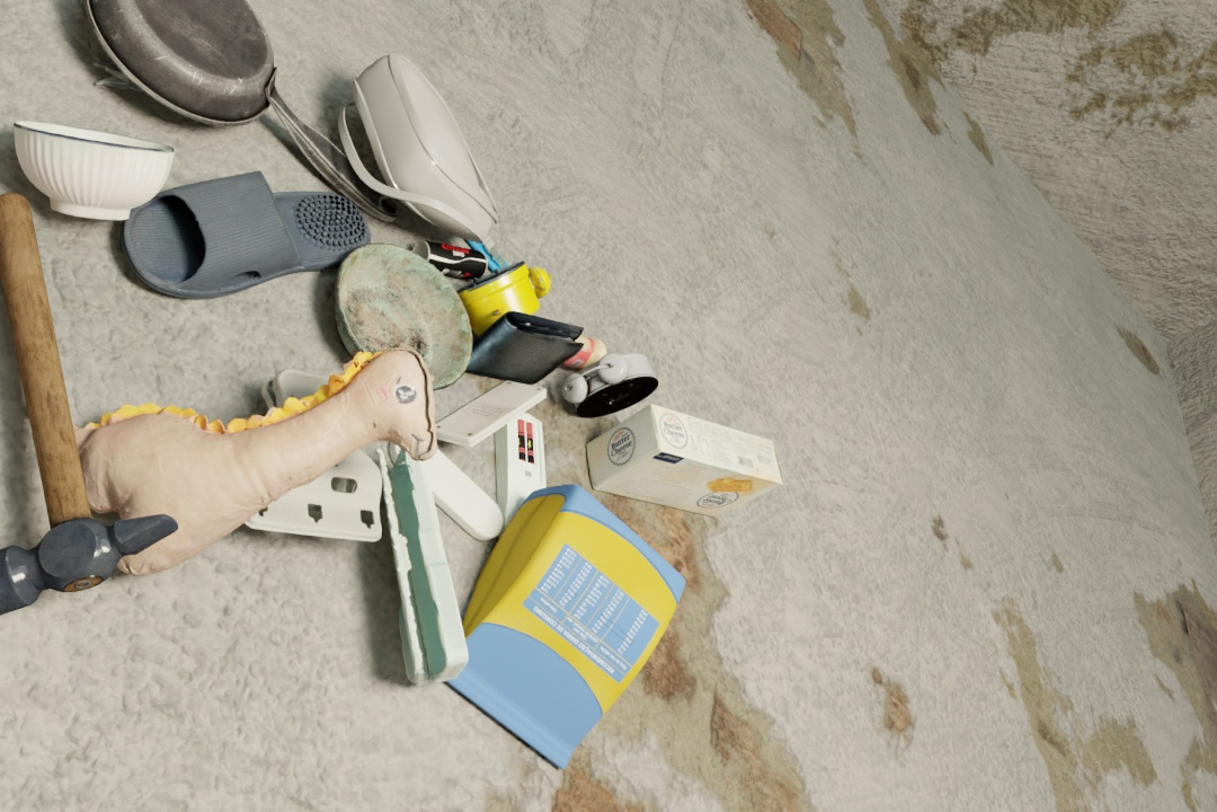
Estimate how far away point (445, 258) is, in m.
1.073
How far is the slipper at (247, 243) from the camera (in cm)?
91.6
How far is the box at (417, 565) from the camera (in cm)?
87.0
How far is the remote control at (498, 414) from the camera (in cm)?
102.2
